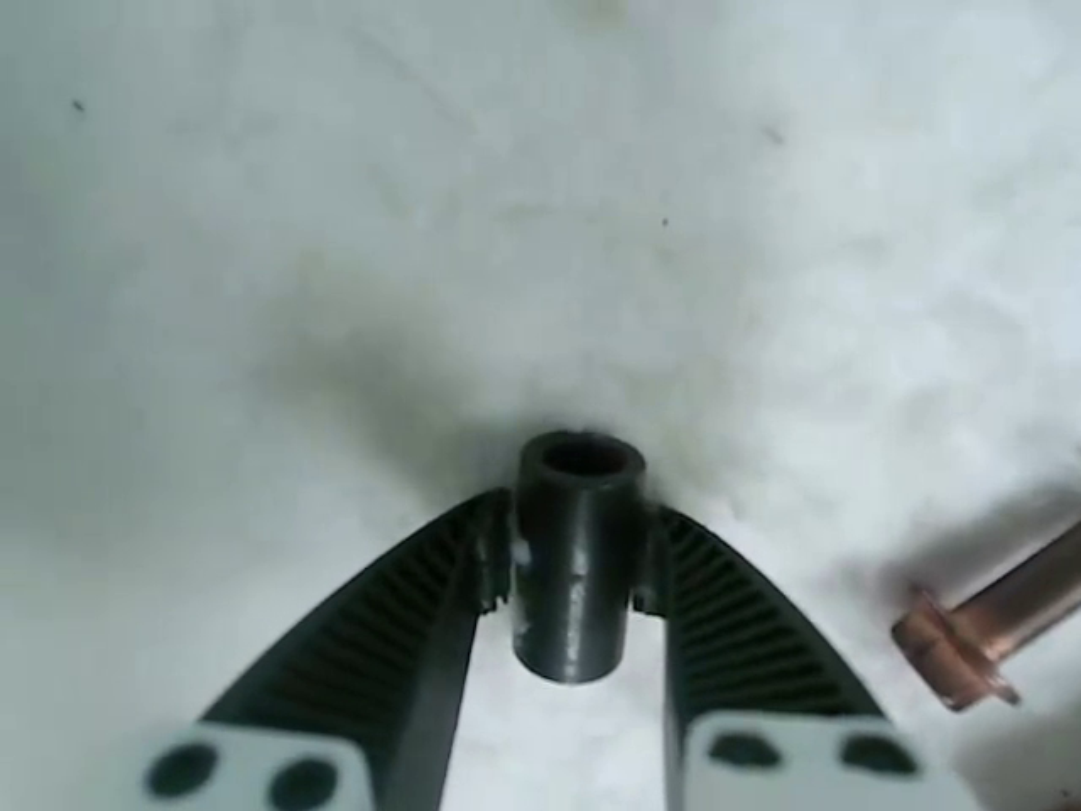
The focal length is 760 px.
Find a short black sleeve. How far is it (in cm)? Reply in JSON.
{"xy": [578, 548], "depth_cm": 10.7}
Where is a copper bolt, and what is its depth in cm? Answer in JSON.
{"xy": [988, 620], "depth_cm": 10.9}
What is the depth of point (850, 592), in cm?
12.0
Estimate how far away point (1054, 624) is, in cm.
10.8
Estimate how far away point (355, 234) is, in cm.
9.9
